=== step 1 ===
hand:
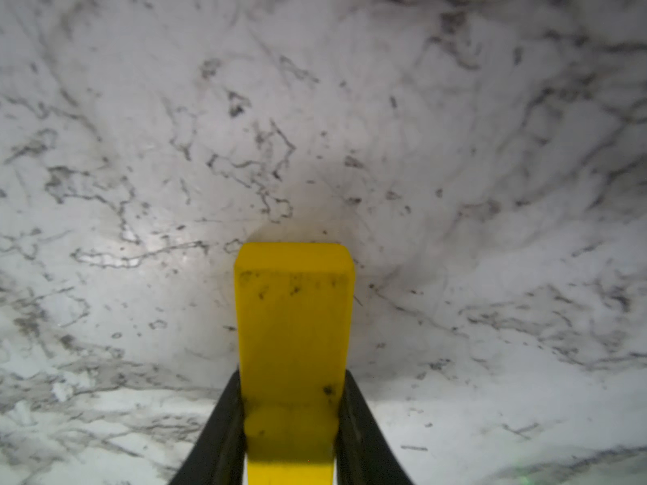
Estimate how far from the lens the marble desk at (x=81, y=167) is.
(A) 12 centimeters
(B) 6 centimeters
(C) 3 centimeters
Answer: B
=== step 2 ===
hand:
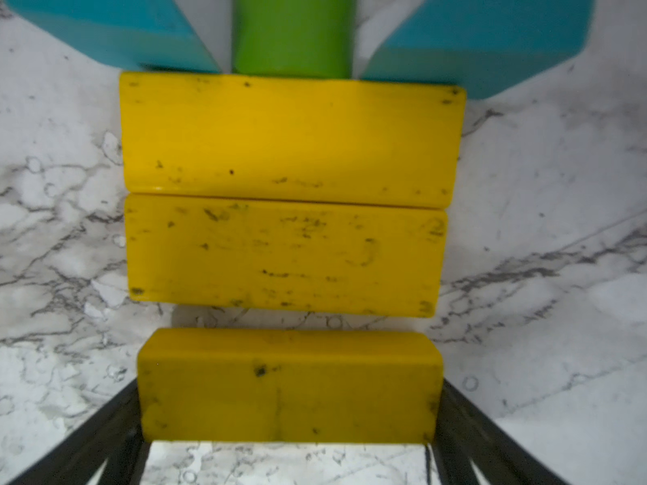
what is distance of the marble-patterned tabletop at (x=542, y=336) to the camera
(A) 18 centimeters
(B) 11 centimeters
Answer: B
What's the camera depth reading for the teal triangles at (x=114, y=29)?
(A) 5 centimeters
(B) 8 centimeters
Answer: A
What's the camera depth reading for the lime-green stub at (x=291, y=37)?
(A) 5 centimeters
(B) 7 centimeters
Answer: B
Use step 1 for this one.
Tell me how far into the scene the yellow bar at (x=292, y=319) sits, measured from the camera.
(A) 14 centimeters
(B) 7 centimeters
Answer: B
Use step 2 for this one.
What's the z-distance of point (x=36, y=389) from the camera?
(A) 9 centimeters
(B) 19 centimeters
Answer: A
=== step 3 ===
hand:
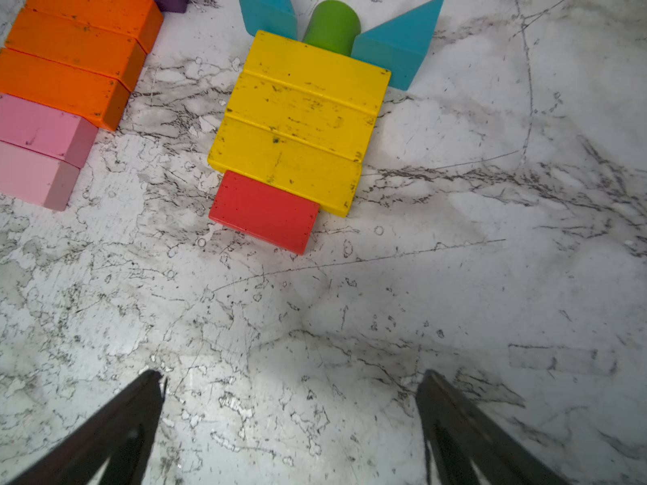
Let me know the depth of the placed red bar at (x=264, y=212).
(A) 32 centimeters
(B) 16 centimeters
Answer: B
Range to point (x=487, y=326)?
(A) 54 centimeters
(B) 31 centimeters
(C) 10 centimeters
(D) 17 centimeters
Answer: D
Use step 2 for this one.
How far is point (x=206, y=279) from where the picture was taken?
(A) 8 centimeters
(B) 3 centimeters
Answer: A
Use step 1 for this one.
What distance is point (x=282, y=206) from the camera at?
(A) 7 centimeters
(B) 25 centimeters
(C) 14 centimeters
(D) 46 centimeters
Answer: A
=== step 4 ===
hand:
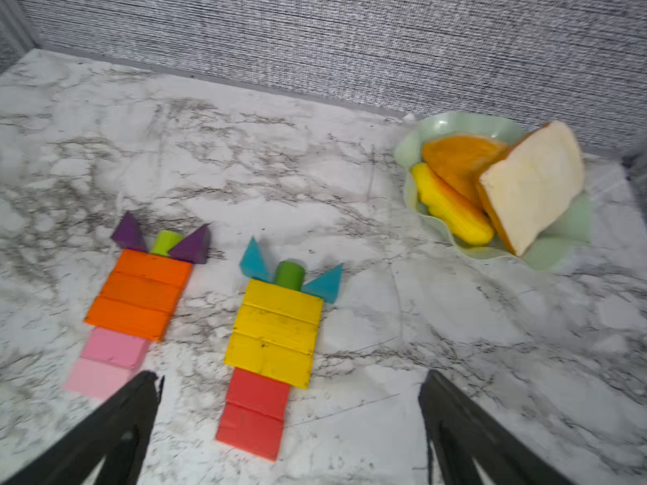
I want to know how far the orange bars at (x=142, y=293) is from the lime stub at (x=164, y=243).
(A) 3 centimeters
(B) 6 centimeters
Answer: B
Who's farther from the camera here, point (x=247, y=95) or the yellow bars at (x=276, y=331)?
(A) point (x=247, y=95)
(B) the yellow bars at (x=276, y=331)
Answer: A
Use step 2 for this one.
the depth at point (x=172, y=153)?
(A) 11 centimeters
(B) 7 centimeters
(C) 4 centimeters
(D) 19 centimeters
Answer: B
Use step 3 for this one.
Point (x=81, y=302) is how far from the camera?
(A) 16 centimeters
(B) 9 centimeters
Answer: A
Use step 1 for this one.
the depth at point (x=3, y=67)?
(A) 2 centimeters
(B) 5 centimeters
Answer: B
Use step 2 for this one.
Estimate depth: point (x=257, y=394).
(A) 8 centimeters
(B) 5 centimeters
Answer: A
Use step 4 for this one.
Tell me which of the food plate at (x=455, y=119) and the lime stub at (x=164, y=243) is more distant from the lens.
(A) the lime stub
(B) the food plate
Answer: B
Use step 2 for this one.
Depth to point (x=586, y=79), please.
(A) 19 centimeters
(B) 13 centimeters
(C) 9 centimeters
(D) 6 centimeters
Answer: C
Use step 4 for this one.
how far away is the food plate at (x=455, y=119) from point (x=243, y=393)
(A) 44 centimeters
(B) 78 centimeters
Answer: A
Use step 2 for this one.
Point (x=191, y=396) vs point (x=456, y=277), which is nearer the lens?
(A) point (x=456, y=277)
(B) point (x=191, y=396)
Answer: B
